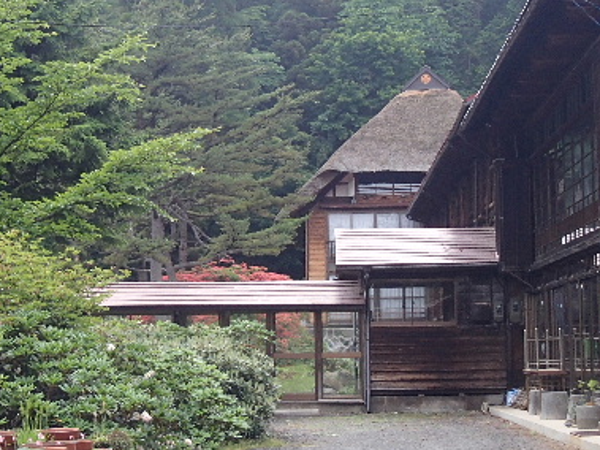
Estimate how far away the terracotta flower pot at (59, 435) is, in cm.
619.5
